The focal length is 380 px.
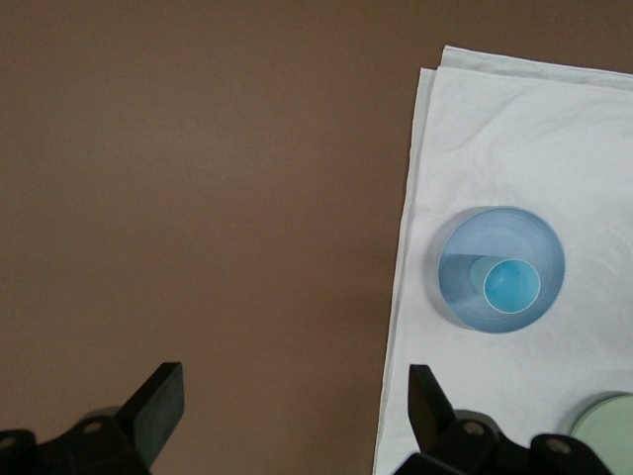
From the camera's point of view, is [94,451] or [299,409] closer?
[94,451]

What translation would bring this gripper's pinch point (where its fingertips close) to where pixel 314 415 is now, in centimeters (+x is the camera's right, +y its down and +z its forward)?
(0.1, 22.4, 46.8)

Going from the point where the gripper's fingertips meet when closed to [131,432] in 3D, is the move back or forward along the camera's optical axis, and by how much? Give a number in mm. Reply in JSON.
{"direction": "back", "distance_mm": 51}

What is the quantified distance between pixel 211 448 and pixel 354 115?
58.9 cm

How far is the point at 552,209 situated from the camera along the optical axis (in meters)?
0.591

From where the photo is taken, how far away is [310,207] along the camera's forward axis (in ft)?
1.938

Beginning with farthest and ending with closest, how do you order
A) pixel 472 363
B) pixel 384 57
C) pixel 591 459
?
pixel 472 363 > pixel 384 57 > pixel 591 459

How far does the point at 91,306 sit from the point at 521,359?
0.699 meters

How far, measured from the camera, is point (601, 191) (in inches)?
23.16

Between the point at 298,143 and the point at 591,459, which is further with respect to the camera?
the point at 298,143

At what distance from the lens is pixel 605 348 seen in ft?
2.036

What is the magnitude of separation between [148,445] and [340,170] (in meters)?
0.500

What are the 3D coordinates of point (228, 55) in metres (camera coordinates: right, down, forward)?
(-0.134, -0.275, 0.563)

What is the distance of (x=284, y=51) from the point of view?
563 millimetres

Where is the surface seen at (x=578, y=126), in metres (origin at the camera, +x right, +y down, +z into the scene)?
(0.393, -0.176, 0.577)

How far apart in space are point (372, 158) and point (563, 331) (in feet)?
1.368

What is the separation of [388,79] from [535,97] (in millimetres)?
224

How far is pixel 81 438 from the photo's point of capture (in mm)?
102

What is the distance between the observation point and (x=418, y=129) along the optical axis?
577 mm

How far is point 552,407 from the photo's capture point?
63.1 centimetres

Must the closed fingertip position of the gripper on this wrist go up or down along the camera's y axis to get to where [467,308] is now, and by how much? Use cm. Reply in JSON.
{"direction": "down", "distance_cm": 4.2}

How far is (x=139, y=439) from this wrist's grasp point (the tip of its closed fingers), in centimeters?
6.5

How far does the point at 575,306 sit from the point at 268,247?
1.640 feet

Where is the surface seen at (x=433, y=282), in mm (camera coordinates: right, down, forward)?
(180, 64, 604)

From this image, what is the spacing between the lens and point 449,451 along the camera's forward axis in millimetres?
96

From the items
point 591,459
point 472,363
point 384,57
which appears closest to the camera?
point 591,459

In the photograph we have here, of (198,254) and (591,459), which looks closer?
(591,459)
